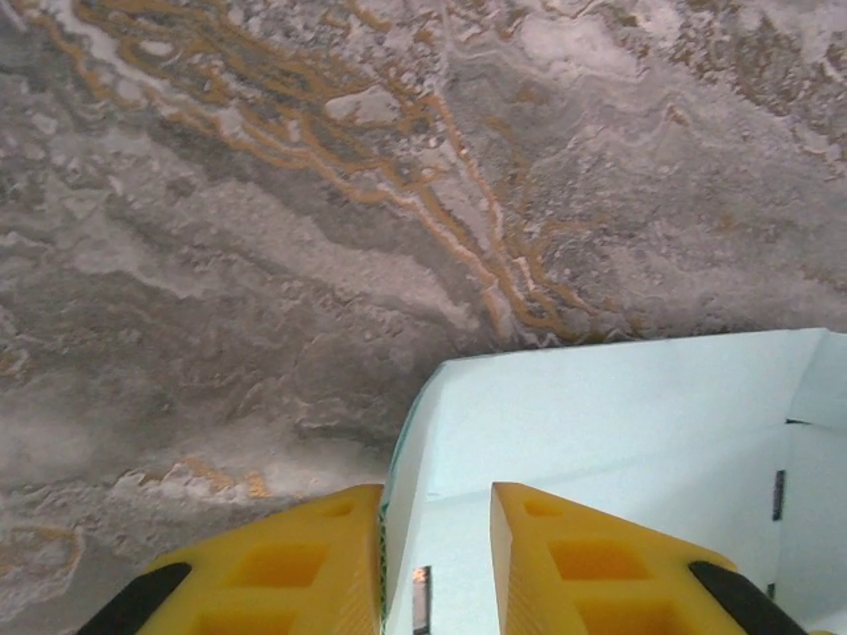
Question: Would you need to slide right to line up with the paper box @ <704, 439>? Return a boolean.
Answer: True

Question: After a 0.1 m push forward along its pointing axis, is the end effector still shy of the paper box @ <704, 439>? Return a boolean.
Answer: False

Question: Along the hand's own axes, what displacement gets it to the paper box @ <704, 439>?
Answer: 0.089 m to the right, 0.039 m down, 0.070 m forward

